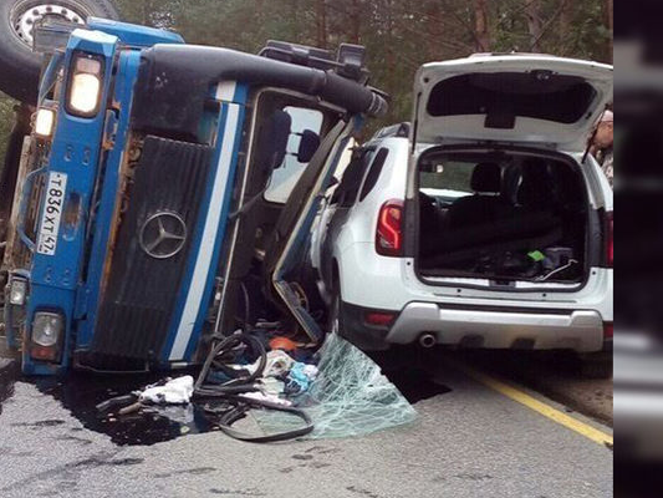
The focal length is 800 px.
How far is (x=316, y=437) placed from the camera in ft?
12.4

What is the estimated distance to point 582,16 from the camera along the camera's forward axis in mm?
1625

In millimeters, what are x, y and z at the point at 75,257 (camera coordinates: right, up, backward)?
(-1322, -42, -4026)

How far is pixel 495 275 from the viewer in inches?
179

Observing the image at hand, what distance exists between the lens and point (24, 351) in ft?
13.6

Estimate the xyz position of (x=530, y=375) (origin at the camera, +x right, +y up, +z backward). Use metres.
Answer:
(1.25, -0.80, -5.14)

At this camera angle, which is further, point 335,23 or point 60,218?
point 335,23

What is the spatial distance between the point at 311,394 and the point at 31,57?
309 cm

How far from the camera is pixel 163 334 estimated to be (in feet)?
13.8

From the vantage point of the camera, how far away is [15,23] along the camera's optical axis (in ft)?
18.2

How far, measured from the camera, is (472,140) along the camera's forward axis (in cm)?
450

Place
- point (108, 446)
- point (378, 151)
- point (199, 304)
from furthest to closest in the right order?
point (378, 151) > point (199, 304) > point (108, 446)

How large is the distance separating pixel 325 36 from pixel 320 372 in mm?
2438

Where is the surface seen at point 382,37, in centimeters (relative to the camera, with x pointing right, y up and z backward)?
(30, 124, -469)

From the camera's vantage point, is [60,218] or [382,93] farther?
[382,93]

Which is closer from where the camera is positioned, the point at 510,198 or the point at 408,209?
the point at 408,209

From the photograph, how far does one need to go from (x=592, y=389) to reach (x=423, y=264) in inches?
44.5

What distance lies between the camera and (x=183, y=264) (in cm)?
416

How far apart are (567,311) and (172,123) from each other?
7.31 ft

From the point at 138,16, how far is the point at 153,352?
3362mm

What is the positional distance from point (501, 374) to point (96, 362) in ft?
8.40

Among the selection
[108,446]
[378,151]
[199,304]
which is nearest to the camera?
[108,446]

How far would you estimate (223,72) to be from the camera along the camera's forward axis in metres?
4.06
